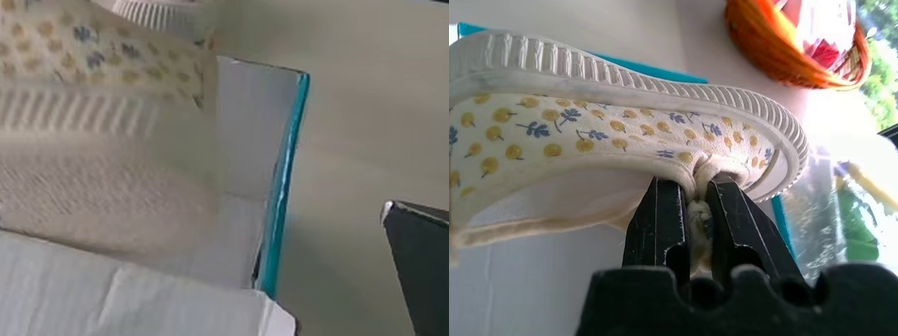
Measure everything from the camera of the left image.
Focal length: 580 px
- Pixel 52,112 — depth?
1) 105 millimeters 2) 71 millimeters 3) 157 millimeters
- 3)
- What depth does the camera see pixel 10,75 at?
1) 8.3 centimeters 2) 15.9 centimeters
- 2)
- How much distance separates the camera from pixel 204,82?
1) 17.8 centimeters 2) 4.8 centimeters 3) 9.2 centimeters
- 1)
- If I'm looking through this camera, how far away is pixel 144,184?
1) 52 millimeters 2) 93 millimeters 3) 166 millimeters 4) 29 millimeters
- 3)
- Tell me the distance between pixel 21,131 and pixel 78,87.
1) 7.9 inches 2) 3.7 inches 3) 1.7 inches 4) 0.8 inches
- 4)
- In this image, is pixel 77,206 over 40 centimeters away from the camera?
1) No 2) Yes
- 1)
